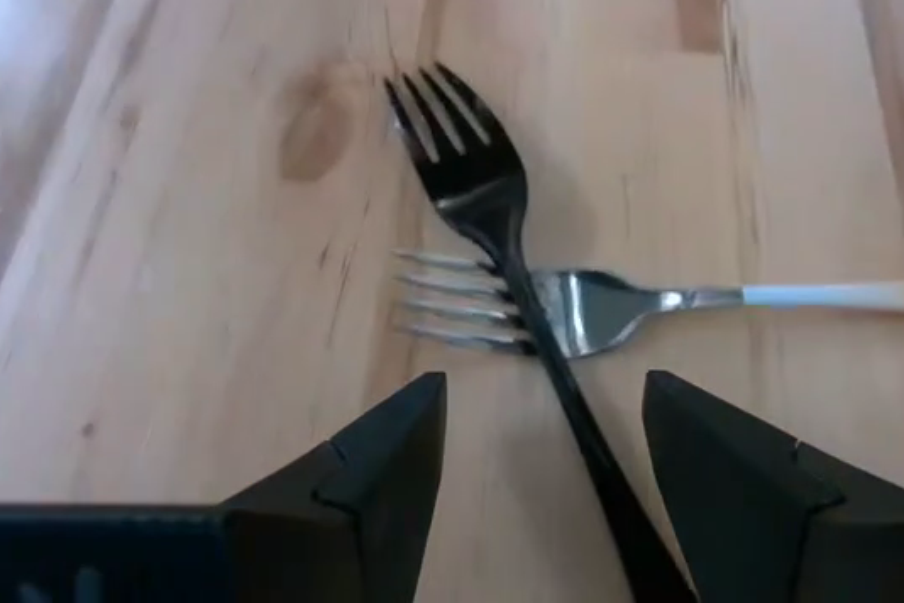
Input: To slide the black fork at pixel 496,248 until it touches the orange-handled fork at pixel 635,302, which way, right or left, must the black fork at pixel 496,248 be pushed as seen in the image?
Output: Right.
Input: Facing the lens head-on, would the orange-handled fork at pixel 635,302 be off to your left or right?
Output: Left.
